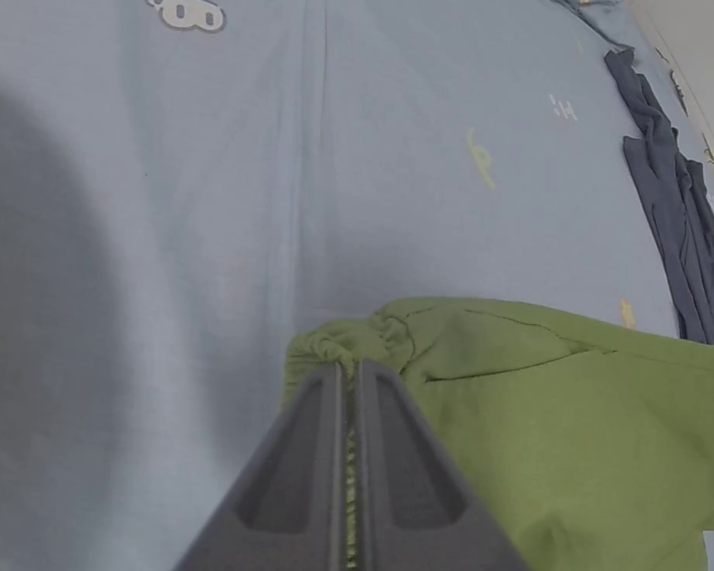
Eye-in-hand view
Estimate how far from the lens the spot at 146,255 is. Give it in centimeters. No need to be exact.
approximately 16 centimeters
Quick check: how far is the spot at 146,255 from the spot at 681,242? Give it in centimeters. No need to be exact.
approximately 63 centimeters
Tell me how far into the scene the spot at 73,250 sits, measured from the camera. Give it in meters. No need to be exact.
approximately 0.15 meters
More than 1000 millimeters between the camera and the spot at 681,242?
no
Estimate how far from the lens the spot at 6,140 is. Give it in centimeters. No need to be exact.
approximately 14 centimeters
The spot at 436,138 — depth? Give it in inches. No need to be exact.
approximately 11 inches
